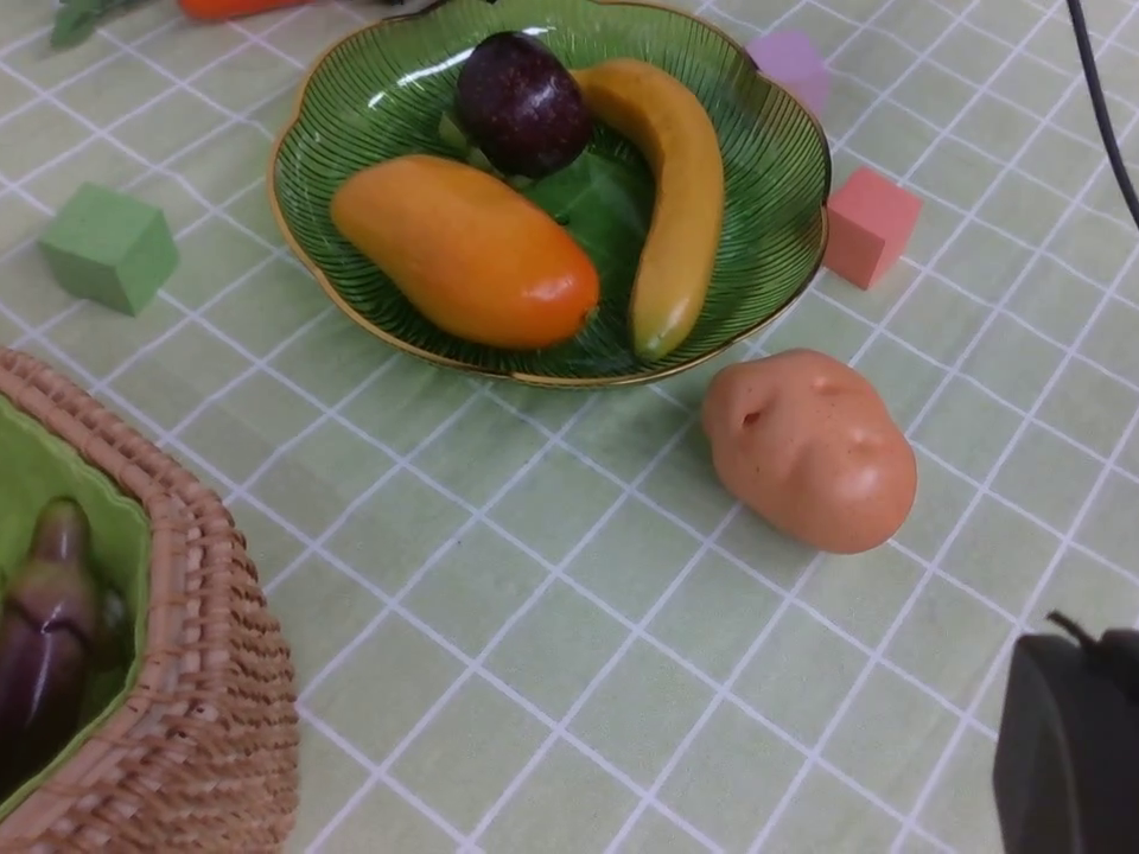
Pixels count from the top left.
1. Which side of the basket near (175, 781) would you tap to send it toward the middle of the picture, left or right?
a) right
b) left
b) left
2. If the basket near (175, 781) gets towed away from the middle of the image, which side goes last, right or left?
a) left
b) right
b) right
